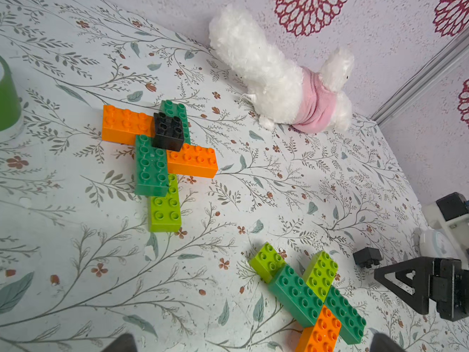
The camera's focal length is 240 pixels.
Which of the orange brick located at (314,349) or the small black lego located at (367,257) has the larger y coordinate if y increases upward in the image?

the small black lego

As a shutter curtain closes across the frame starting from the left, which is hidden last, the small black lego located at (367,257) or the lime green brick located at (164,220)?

the small black lego

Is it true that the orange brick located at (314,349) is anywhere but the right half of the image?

no

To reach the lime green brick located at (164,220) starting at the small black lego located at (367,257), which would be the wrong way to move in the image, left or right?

right

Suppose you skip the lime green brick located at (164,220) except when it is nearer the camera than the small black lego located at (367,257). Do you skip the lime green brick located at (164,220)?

no

